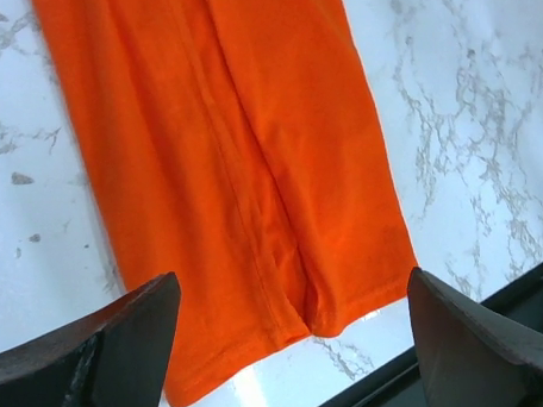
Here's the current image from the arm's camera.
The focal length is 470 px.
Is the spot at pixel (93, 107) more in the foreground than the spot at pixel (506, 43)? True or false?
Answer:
true
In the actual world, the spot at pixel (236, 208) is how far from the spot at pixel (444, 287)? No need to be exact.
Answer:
201 mm
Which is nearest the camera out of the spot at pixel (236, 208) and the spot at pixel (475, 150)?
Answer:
the spot at pixel (236, 208)
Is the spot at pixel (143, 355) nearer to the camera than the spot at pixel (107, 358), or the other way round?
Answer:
the spot at pixel (107, 358)
